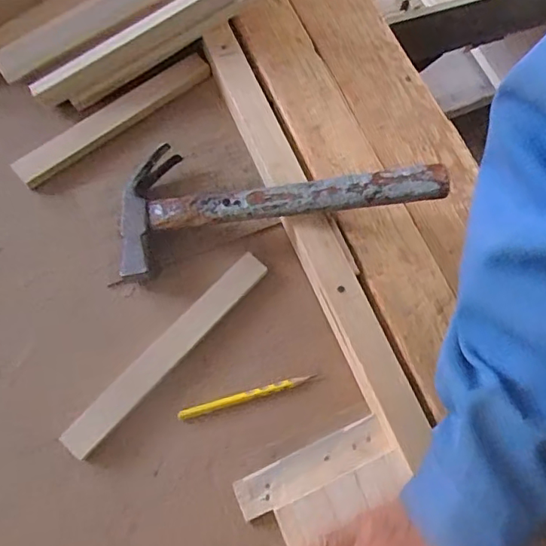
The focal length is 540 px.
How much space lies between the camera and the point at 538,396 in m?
0.333

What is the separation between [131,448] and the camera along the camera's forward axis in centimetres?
45.2

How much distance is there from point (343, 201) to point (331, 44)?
21.5 cm

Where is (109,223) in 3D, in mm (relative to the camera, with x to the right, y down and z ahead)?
(-149, -46, 496)

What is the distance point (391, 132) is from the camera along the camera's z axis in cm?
54.5

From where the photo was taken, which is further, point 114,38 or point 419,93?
point 419,93

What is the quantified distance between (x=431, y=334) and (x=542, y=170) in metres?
0.198

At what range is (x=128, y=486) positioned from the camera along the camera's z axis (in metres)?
0.446

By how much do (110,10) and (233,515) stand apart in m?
0.454

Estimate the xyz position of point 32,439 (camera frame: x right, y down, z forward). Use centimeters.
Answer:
(-19.1, 13.2, 44.7)

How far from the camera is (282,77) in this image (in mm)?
544

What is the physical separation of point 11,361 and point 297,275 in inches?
10.04

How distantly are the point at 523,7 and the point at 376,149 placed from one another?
0.445 meters

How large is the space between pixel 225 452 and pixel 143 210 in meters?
0.221

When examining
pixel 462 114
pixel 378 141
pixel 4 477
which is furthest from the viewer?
pixel 462 114

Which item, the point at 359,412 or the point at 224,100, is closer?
the point at 359,412

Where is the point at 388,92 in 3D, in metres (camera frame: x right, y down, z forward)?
(0.123, -0.193, 0.561)

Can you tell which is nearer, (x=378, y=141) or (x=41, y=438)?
(x=41, y=438)

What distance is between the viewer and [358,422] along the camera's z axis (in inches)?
18.16

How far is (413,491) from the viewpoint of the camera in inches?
15.57

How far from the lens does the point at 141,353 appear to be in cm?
46.3

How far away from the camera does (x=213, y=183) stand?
1.720 ft

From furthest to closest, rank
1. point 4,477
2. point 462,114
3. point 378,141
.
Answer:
point 462,114 → point 378,141 → point 4,477
